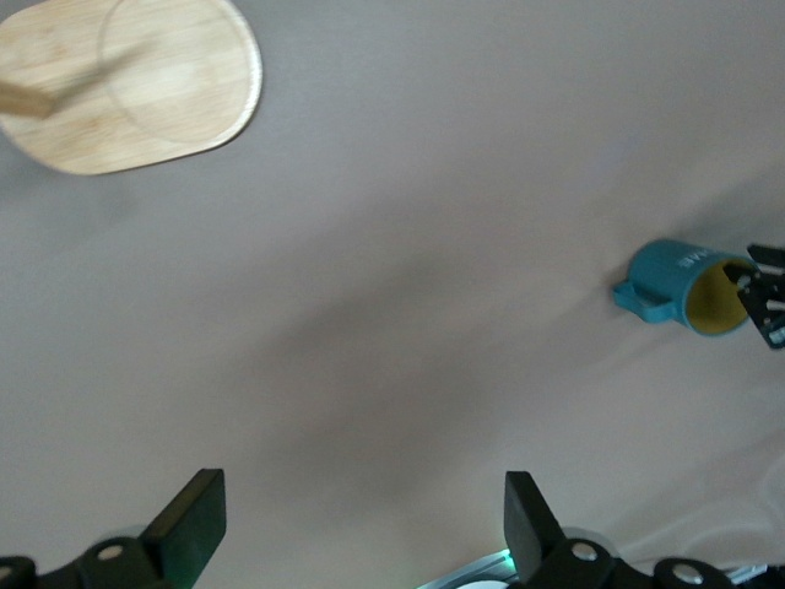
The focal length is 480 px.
the cup seen at column 670, row 280 L/R: right
the cup seen at column 670, row 280 distance from lens (centimeters): 45.9
